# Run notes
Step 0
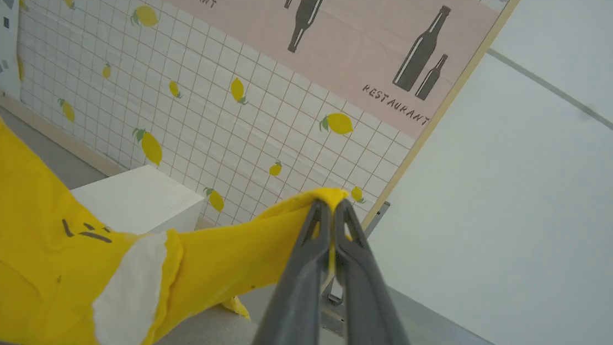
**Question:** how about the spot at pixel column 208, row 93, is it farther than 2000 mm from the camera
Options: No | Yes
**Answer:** No

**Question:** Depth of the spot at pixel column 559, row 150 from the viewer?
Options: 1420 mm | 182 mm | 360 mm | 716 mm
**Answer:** 716 mm

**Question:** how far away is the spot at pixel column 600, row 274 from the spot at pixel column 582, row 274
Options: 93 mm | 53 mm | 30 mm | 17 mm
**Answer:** 53 mm

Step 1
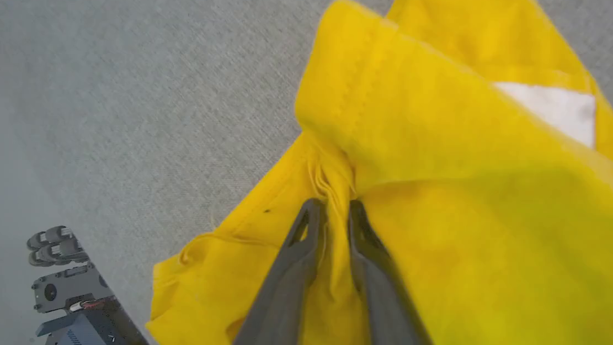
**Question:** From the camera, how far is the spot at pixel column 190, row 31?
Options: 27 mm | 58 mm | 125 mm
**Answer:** 125 mm

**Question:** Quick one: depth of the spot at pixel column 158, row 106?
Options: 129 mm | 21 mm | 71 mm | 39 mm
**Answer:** 129 mm

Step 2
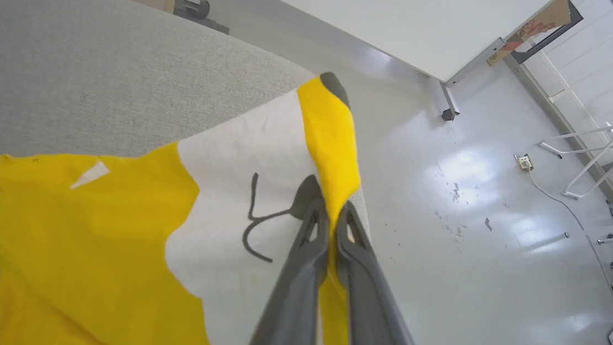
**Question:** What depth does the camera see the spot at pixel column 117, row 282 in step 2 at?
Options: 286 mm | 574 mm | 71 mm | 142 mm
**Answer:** 142 mm

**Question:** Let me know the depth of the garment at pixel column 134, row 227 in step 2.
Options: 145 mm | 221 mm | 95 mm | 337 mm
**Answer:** 145 mm

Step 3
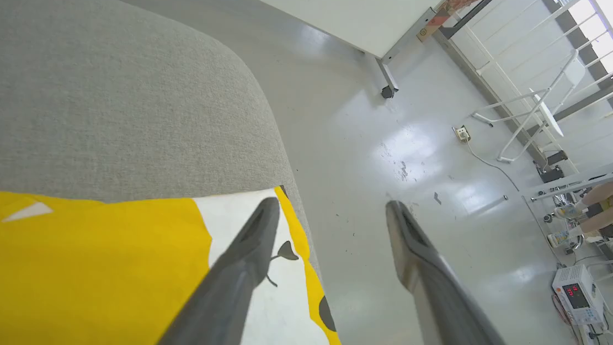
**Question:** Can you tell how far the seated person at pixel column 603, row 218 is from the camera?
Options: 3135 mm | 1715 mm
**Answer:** 1715 mm

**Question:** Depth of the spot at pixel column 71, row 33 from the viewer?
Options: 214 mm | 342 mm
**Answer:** 214 mm

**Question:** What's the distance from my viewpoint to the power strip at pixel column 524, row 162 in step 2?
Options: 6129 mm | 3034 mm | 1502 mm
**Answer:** 1502 mm

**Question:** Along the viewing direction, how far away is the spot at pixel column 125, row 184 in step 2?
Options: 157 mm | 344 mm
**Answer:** 157 mm

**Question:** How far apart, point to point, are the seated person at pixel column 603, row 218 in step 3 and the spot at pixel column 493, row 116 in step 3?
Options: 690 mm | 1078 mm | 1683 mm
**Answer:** 1078 mm

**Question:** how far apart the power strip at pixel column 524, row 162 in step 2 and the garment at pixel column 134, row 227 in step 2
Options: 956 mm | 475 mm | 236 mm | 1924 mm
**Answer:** 1924 mm

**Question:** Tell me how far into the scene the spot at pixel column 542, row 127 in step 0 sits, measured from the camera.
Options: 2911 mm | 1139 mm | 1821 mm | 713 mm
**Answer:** 713 mm

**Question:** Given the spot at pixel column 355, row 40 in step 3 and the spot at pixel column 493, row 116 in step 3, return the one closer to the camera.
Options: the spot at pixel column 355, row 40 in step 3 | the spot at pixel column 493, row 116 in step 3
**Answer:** the spot at pixel column 355, row 40 in step 3

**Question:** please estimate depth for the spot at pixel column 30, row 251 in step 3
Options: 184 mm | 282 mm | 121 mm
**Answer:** 121 mm

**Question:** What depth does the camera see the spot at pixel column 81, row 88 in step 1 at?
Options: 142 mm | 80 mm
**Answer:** 142 mm

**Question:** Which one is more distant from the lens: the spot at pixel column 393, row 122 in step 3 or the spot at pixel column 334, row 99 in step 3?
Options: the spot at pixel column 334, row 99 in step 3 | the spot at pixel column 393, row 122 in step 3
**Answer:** the spot at pixel column 393, row 122 in step 3

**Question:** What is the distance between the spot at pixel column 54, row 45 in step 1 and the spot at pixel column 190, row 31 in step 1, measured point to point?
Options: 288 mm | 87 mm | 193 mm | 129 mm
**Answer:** 87 mm

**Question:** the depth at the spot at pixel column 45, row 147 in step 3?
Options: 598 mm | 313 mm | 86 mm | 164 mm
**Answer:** 164 mm

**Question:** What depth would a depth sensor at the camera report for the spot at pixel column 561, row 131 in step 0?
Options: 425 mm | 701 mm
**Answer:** 701 mm

